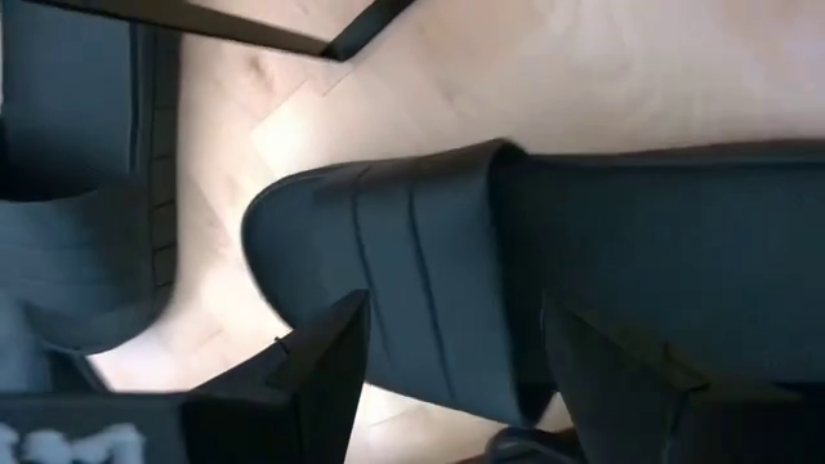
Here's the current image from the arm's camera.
Query: Question for the scene: gripper goes 5.4 cm ahead in its facing direction — is the wide strap at (405, 227) still beyond it?
(1) Yes
(2) No
Result: 2
Query: Could you tell me how far to the left or right the wide strap at (405, 227) is from the fingers?
Result: left: 1.4 cm
Query: Vertical offset of the wide strap at (405, 227) w.r.t. gripper axis, tool frame.
Result: up: 0.9 cm
